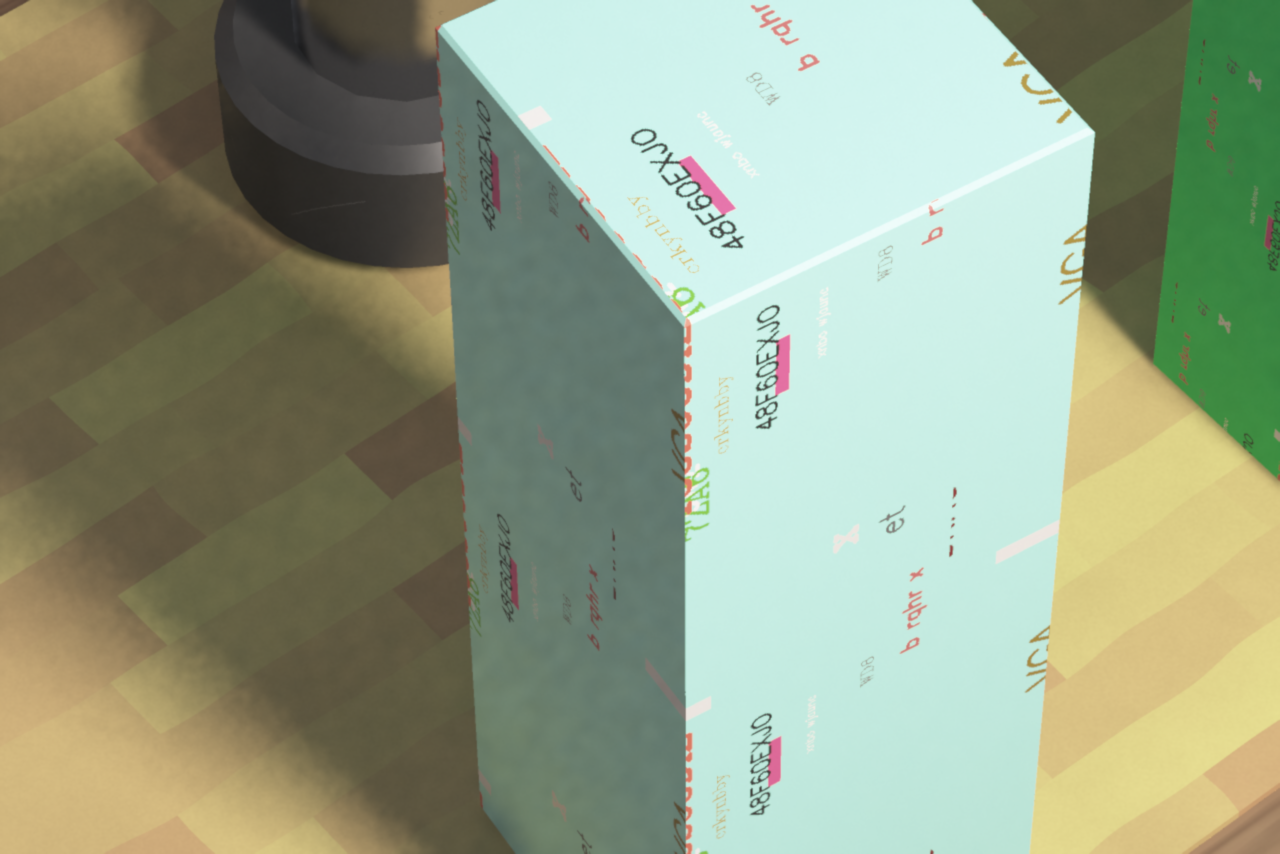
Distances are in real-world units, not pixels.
What's the spatial distance between the spot at pixel (717, 57) and the spot at pixel (1074, 494)?
229 mm
What's the spatial distance between the spot at pixel (1087, 299) and the spot at pixel (1223, 819)?
126 mm
What's the spatial distance between the spot at pixel (154, 483) and the spot at pixel (886, 378)?
244 mm
How far off is the spot at pixel (1074, 494) from whoever took this picture?
936 mm
How big is the depth gap between the spot at pixel (1223, 819) and the spot at pixel (717, 57)?
158 mm
